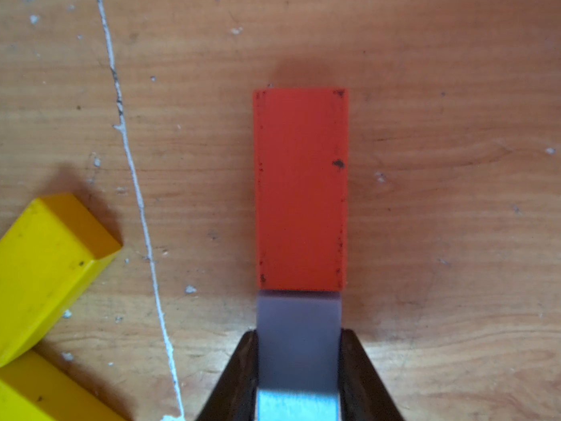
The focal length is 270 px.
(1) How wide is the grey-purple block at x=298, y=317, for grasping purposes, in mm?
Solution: Roughly 26 mm.
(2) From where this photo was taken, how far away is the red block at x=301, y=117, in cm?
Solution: 8.2 cm from the camera.
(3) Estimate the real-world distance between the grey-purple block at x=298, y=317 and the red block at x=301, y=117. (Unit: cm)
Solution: Somewhere around 5.8 cm.
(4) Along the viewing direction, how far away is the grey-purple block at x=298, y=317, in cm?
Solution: 8.5 cm from the camera.
